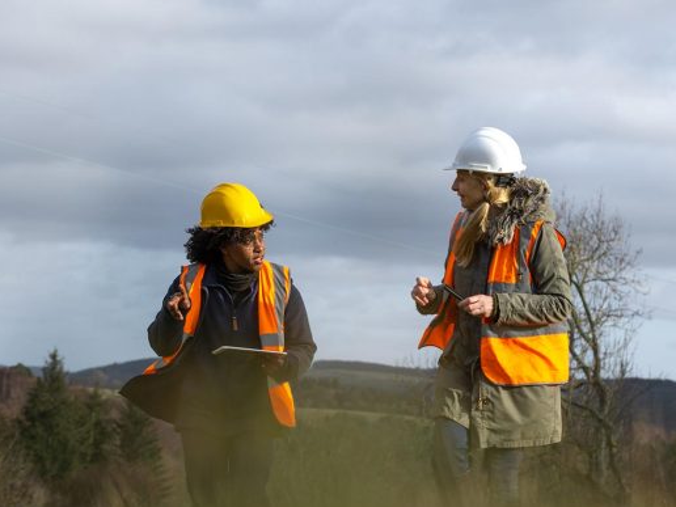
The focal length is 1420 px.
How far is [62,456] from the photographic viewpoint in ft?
221

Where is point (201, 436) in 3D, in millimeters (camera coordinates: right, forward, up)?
(-638, 6634, -856)

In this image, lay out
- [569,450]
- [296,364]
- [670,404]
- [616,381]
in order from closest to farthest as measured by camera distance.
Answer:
1. [296,364]
2. [670,404]
3. [569,450]
4. [616,381]

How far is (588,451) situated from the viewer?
37.0 meters

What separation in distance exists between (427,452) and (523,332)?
2.21ft

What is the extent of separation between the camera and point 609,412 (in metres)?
45.4

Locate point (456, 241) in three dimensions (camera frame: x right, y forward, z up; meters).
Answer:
(0.53, 6.28, 0.05)

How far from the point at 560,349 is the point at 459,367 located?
0.45 metres

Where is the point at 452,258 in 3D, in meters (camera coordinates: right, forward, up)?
(0.52, 6.39, -0.02)

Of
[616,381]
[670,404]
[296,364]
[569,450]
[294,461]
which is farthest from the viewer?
[616,381]

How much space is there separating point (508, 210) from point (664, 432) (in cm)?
592

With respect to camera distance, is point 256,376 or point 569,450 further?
point 569,450

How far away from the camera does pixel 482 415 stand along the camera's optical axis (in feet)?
19.7

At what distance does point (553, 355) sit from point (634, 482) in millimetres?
1641

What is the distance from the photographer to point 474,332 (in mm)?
6136

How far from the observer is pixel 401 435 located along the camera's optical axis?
520 centimetres

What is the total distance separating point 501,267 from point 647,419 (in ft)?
6.95

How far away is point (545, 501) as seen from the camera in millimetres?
5848

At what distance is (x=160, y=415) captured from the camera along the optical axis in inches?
270

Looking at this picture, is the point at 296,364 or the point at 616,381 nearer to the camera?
the point at 296,364

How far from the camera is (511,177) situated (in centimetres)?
627

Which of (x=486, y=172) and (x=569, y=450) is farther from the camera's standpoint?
(x=569, y=450)

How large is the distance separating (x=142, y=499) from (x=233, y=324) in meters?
1.28
